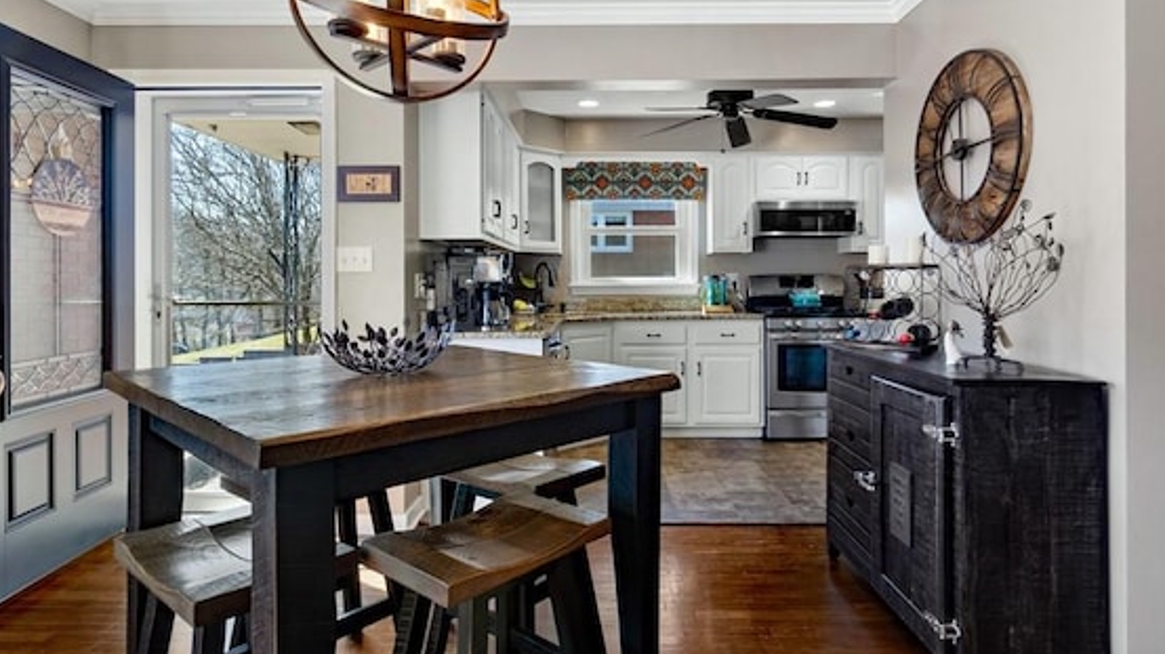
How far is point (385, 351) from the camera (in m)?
1.595
